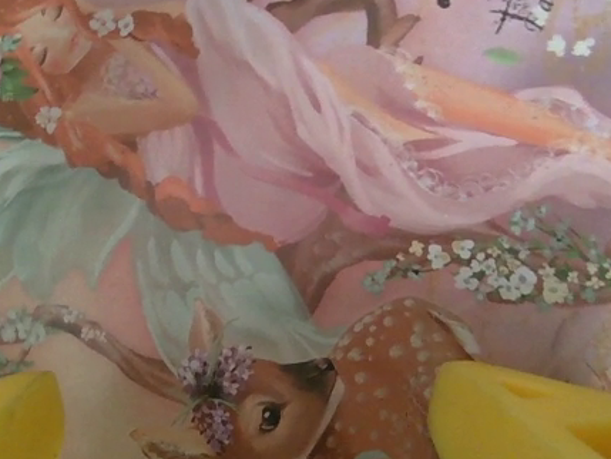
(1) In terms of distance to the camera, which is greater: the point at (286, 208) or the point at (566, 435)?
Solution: point at (286, 208)
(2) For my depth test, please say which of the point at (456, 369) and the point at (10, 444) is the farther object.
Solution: point at (456, 369)
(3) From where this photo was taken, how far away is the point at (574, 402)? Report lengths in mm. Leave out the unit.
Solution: 81
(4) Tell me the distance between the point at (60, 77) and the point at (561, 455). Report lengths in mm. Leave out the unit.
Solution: 106
